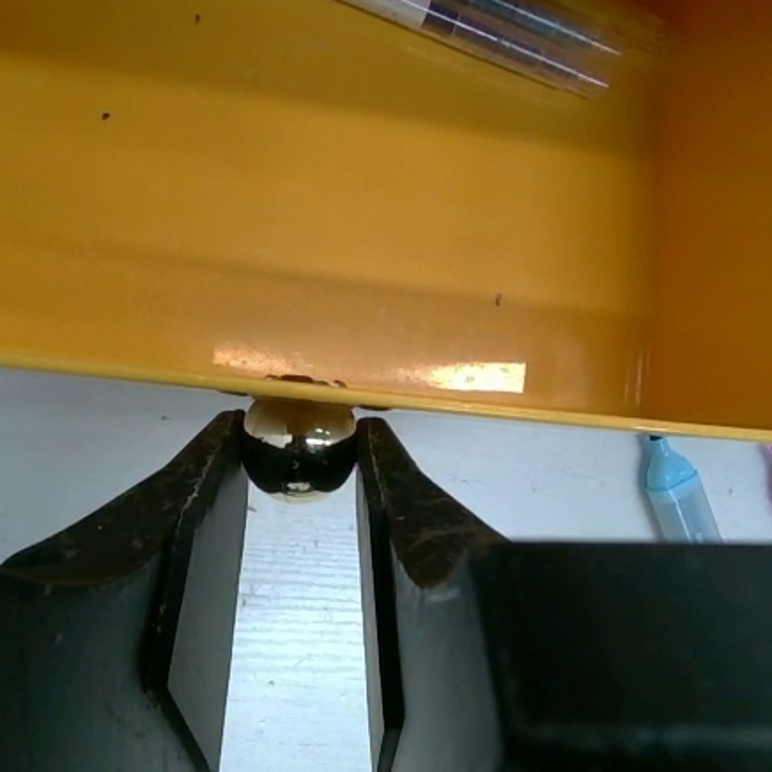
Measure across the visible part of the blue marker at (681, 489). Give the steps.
True span ≈ 2.3 cm
Edge pixels: (650, 501), (700, 483)
Apparent span = sqrt((700 - 650)^2 + (501 - 483)^2) = 53 px
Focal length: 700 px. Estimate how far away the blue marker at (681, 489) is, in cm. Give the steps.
Distance = focal length * true span / apparent span = 700 * 2.3 / 53 = 30.4 cm
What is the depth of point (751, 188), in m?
0.163
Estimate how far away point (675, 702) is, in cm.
3.0
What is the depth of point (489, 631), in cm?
4.0
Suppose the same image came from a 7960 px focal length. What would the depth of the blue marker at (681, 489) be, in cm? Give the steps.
Distance = focal length * true span / apparent span = 7960 * 2.3 / 53 = 345.4 cm
